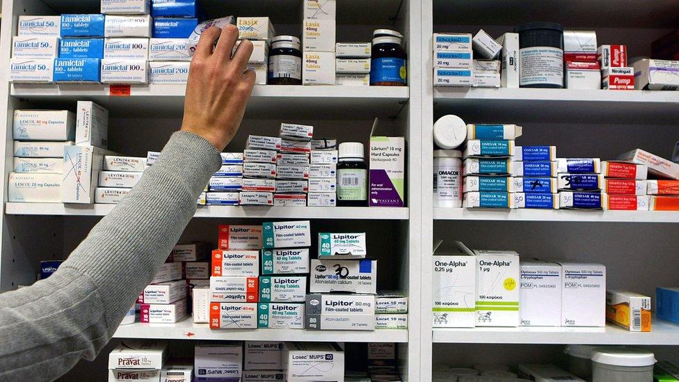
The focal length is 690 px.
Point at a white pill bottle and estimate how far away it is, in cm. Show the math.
Position in the image: (447, 178)
Opposite edges: (447, 149), (448, 207)
Apparent size = √((448 − 447)² + (207 − 149)²) = 58 px
Physical size ≈ 10.3 cm
Depth = focal length × physical size / apparent size = 690 × 10.3 / 58 = 122.5 cm
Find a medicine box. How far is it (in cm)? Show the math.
Position in the image: (497, 288)
Opposite edges: (497, 250), (498, 325)
Apparent size = √((498 − 497)² + (325 − 250)²) = 75 px
Physical size ≈ 13.5 cm
Depth = focal length × physical size / apparent size = 690 × 13.5 / 75 = 124.2 cm
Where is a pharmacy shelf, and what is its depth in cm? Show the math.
Position in the image: (222, 211)
Opposite edges: (5, 208), (405, 213)
Apparent size = √((405 − 5)² + (213 − 208)²) = 400 px
Physical size ≈ 71.1 cm
Depth = focal length × physical size / apparent size = 690 × 71.1 / 400 = 122.6 cm
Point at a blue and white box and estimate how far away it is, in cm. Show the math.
Position in the image: (35, 46)
Opposite edges: (12, 46), (58, 46)
Apparent size = 58 − 12 = 46 px
Physical size ≈ 8.4 cm
Depth = focal length × physical size / apparent size = 690 × 8.4 / 46 = 126.0 cm
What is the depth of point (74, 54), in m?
1.241
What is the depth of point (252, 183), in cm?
121.0
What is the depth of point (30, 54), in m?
1.234
